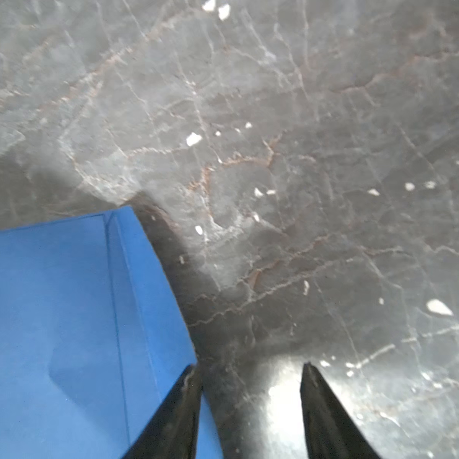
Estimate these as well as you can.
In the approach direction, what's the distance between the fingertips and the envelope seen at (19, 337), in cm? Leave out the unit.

0.7

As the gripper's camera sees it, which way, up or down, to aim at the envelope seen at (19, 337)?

up

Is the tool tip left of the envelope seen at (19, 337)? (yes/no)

No.

